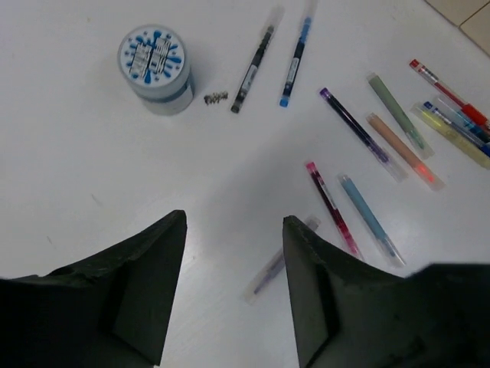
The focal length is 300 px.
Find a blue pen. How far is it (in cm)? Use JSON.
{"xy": [387, 245], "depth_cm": 33.8}
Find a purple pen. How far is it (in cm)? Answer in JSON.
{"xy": [383, 157], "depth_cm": 34.6}
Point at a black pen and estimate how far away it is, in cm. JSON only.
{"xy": [276, 14], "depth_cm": 35.9}
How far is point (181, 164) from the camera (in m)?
0.334
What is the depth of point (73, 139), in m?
0.329
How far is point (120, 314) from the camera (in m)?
0.077
